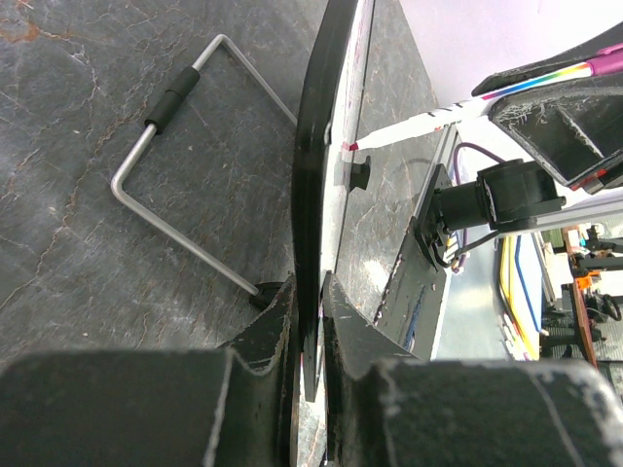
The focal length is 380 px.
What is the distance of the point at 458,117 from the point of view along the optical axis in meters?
0.190

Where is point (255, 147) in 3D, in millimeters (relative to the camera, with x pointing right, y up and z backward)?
(-44, 62, -272)

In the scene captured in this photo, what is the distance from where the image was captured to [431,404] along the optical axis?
0.114 ft

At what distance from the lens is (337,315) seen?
0.112 metres

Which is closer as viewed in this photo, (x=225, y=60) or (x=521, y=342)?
(x=225, y=60)

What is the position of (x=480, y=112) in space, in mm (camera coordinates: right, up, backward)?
(82, 62, -191)

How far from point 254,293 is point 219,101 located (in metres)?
0.128

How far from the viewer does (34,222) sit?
154 mm

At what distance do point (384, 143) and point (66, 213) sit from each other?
0.497 ft

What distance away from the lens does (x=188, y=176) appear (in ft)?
0.720

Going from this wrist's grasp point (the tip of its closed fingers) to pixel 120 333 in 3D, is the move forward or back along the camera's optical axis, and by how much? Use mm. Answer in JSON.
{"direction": "forward", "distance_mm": 23}

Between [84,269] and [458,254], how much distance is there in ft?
1.611

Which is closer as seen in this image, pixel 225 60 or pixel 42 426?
pixel 42 426

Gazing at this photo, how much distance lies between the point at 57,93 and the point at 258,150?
0.419 feet

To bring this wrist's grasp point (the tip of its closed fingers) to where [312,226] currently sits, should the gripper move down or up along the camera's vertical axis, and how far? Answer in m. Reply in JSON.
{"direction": "up", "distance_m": 0.021}

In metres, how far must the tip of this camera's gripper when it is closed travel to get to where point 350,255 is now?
0.205

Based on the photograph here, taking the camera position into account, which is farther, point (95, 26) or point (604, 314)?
point (604, 314)

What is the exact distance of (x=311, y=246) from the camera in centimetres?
9.4

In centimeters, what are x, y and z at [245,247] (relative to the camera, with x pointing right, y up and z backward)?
(-4.6, -0.8, -24.6)

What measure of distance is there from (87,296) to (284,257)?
5.32 inches

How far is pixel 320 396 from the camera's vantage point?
10.86 inches

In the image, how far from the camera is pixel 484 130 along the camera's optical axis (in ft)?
2.543

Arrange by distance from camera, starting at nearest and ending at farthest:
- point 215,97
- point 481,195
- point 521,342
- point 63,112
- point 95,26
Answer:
1. point 63,112
2. point 95,26
3. point 215,97
4. point 481,195
5. point 521,342

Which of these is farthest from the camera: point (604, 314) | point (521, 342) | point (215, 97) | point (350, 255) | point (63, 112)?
point (604, 314)

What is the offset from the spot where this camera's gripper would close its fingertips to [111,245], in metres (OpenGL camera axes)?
(-0.094, 0.014, -0.028)

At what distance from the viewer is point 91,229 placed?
0.561 feet

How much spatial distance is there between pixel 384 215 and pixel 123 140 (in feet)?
0.953
